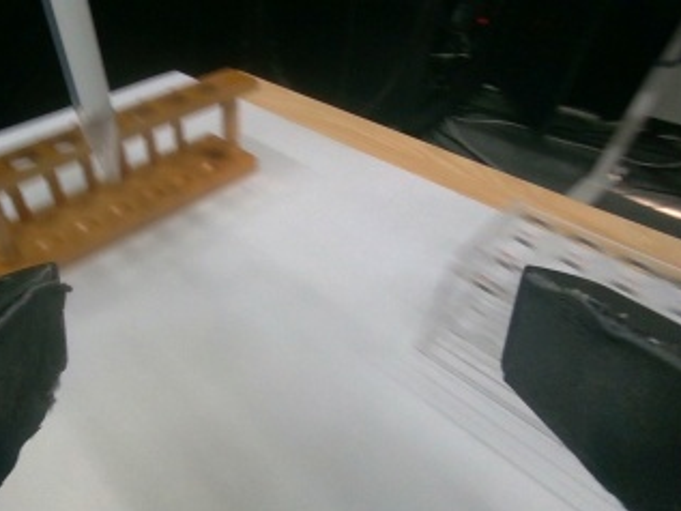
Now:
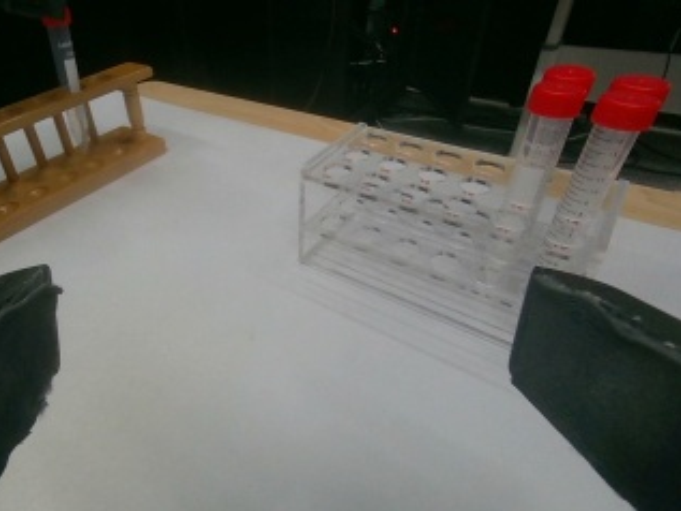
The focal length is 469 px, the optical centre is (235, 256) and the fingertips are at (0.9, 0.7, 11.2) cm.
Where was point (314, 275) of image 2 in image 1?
[434, 371]
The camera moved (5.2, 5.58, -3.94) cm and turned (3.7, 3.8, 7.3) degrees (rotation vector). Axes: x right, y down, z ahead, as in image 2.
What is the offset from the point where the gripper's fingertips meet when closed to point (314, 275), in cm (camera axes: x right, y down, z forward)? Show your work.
In image 1: (434, 371)
Lens distortion: small
Without the rotation = (434, 371) rotated by (-3.7, -3.8, -7.3) degrees = (416, 376)
Disparity in x = 416 - 314 = 102 px
Pixels from centre = 416 - 235 = 181 px
Depth = (focal length * move right - pixels from centre * move ahead) / disparity = (469 * 5.2 - 181 * (-3.94)) / 102 = (2438.8 - (-713.14)) / 102 = 3151.94 / 102 = 30.9 cm
Right of the camera = (x - centre x) * depth / focal length = (314 - 235) * 30.9 / 469 = 5.2 cm
Down from the camera = (y - centre y) * depth / focal length = (275 - 256) * 30.9 / 469 = 1.3 cm
From the fingertips = (right, down, depth) - fingertips = (5.2, 1.3, 30.9) - (0.9, 0.7, 11.2) = (4.3, 0.6, 19.7) cm
Would closing now pinch that exact spot? no
